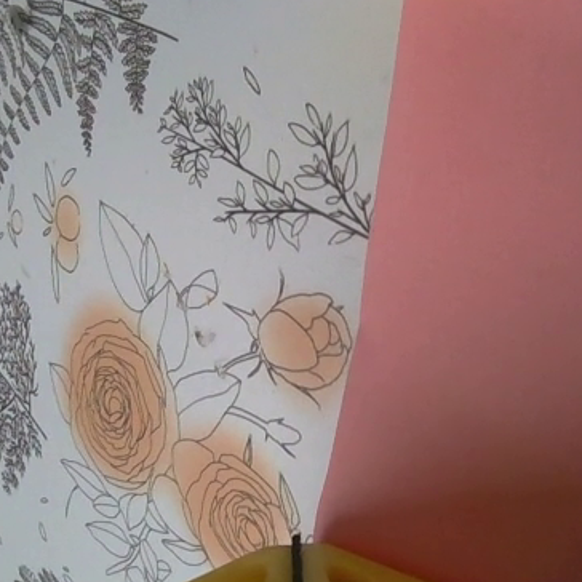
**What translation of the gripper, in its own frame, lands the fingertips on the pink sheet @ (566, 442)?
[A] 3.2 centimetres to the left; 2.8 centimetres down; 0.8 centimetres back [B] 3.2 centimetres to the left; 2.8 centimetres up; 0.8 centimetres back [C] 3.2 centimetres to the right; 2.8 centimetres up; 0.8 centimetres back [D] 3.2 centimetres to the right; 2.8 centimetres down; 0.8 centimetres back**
C

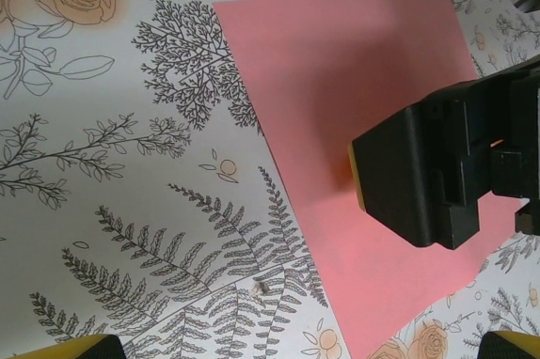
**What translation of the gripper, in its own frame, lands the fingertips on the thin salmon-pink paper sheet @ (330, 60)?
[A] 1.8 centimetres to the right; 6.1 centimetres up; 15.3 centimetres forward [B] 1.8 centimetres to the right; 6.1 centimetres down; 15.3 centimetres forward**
A

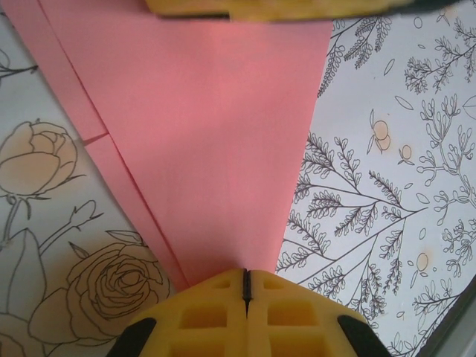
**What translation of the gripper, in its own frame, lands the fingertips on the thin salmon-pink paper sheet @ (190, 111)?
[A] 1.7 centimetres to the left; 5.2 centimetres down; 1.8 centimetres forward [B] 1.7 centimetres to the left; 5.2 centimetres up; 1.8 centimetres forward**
B

